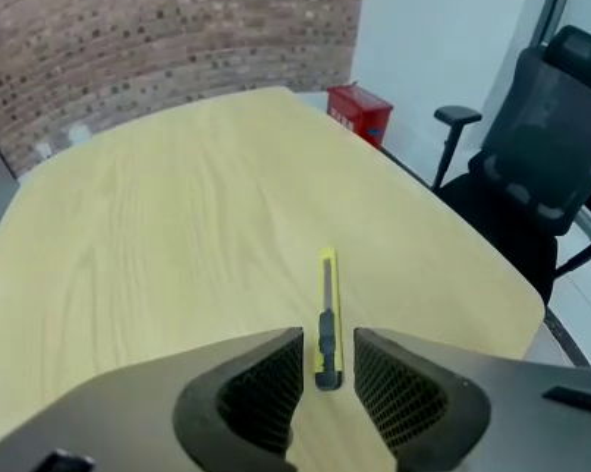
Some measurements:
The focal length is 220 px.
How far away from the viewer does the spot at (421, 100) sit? 1.030 meters
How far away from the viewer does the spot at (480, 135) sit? 0.841 meters
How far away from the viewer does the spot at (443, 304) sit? 0.151 meters
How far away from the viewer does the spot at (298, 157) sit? 0.269 meters
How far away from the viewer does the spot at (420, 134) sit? 1.150 meters
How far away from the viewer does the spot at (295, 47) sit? 1.188 meters
